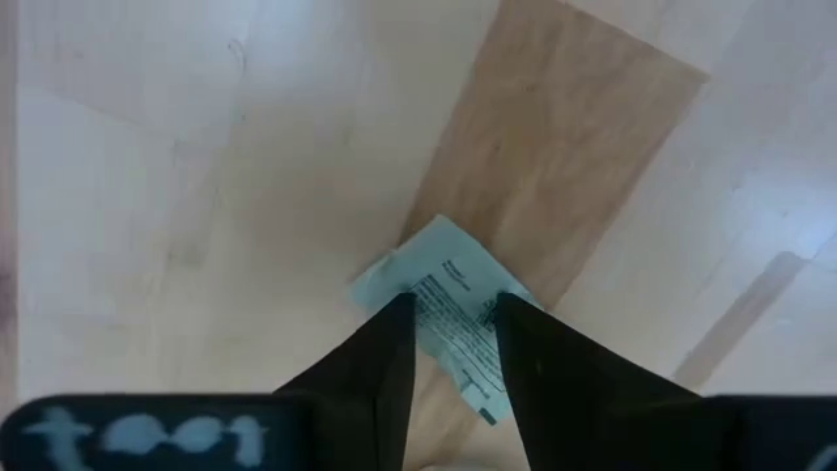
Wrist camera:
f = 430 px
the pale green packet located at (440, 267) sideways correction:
left by 0.5cm
